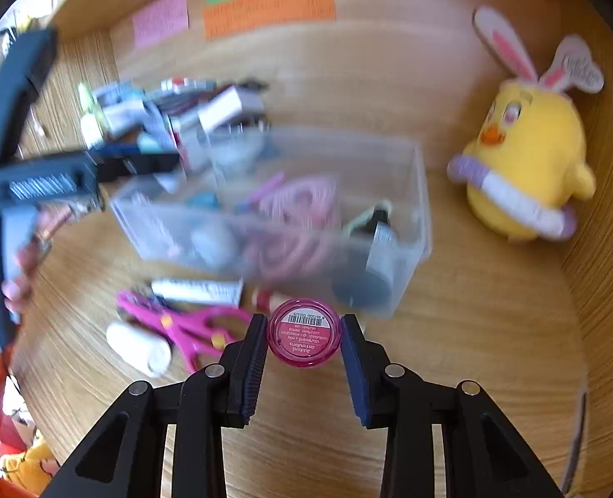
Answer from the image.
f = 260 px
Query: Am I right that pixel column 474, row 135 is closer to the camera than pixel column 263, row 434, or not?
A: Yes B: No
Result: B
Query: distance from camera to the round pink jar at pixel column 305, row 332?
A: 195 mm B: 109 mm
Result: B
Query: Pixel column 368, row 58 is how far from the camera?
A: 136 mm B: 967 mm C: 261 mm D: 503 mm
Result: C
Query: Depth estimate for pixel column 110, row 129, please.
A: 290 mm B: 550 mm
Result: A
Query: At what distance from the camera does pixel column 201, row 377 appear?
A: 145 mm B: 68 mm C: 310 mm
Result: B
Query: Of pixel column 410, row 76 and pixel column 386, row 255, which lies nearer to the camera?
A: pixel column 410, row 76 B: pixel column 386, row 255
Result: B
